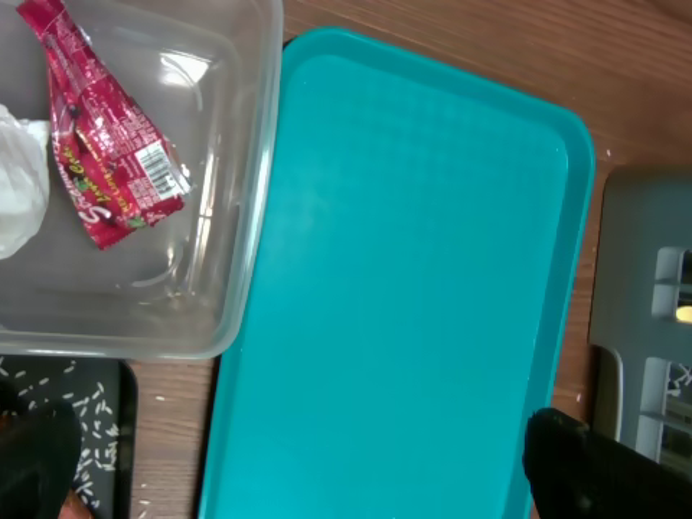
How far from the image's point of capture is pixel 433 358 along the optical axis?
1.306 ft

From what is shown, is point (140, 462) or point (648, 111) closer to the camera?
point (140, 462)

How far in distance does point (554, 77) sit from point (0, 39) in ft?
1.400

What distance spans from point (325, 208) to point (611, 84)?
1.051 feet

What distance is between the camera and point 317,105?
13.33 inches

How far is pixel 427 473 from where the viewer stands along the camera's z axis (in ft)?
1.327

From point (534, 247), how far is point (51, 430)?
42.1 centimetres

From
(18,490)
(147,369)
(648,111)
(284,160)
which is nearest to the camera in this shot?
(18,490)

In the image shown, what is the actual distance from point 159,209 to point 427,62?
22.6 centimetres

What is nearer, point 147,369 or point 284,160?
point 147,369

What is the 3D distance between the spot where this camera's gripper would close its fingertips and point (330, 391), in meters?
0.273

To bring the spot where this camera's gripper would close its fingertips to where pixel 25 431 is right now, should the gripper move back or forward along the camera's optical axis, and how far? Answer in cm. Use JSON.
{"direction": "back", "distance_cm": 2.2}

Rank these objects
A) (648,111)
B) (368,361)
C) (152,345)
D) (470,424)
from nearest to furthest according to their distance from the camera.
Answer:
1. (152,345)
2. (368,361)
3. (470,424)
4. (648,111)

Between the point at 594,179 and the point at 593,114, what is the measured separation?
6.0 cm

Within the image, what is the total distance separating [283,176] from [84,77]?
5.43 inches

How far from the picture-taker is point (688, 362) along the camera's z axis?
0.404m

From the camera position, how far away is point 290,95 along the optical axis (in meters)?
0.329

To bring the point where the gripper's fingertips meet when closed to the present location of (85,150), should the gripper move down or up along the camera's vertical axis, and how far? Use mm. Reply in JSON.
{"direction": "up", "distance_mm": 96}

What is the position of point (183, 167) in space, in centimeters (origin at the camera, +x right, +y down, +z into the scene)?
(-10.1, -5.7, 28.3)

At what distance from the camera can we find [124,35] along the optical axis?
0.910ft

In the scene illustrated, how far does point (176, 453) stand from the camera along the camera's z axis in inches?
12.30

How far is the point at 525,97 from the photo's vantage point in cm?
40.0

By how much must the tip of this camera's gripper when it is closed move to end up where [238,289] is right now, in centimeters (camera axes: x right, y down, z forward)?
(-4.3, -2.0, 12.8)

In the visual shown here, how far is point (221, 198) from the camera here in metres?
0.307

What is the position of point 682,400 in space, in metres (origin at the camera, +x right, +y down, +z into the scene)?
(0.279, 0.117, 0.411)

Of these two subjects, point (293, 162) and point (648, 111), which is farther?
point (648, 111)

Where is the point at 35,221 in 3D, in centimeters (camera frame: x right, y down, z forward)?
(-17.1, -2.1, 24.3)
